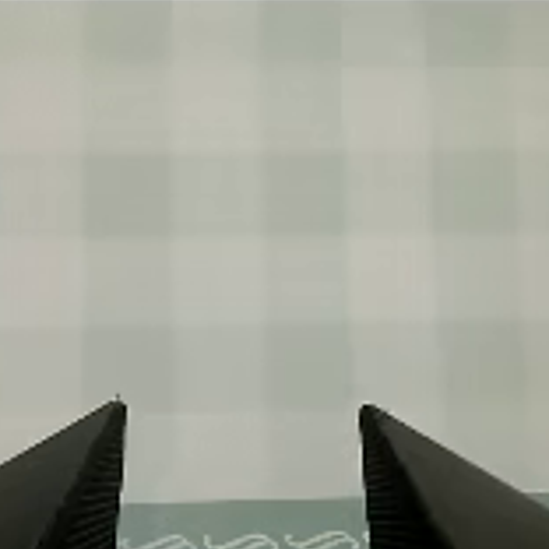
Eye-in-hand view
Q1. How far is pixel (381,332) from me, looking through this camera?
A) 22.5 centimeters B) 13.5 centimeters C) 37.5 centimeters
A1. C) 37.5 centimeters

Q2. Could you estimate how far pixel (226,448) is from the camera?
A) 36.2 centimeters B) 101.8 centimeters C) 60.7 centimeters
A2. A) 36.2 centimeters

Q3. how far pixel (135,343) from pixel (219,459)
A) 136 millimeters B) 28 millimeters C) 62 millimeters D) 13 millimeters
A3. C) 62 millimeters

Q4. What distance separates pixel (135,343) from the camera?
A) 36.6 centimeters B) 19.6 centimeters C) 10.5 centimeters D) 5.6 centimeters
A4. A) 36.6 centimeters

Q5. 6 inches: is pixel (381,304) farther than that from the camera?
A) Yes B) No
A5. A) Yes

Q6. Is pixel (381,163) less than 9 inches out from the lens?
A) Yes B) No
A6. B) No

